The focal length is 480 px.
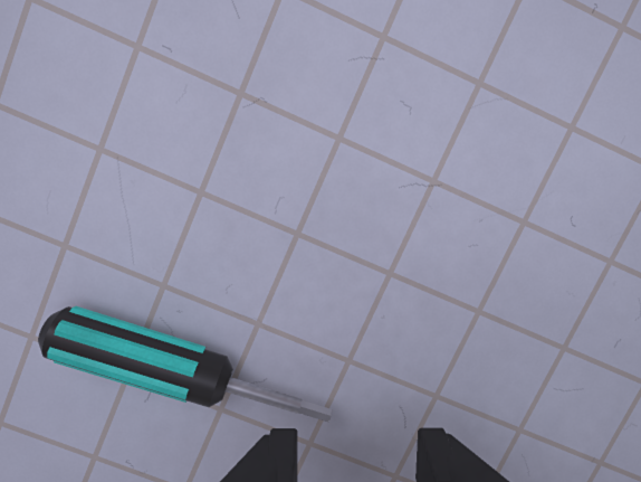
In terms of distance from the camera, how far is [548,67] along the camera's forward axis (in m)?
0.14

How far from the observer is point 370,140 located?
14.2 centimetres

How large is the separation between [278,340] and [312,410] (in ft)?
0.08

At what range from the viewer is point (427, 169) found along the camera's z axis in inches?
5.67

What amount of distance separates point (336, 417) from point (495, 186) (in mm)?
90

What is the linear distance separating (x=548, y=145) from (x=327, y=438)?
0.383 ft

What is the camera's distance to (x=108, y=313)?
15.1 cm

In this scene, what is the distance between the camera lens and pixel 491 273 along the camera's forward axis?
15.0cm

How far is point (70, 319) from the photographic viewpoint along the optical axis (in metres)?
0.14

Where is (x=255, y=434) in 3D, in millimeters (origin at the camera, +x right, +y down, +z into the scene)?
(-21, 63, 159)

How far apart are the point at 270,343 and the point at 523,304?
0.08 meters

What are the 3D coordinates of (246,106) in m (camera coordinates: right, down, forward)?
(-0.022, -0.039, 0.140)

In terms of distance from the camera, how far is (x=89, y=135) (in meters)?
0.14

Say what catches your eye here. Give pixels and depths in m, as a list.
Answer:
- screwdriver (153, 361): 0.138 m

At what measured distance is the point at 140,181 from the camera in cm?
14.4
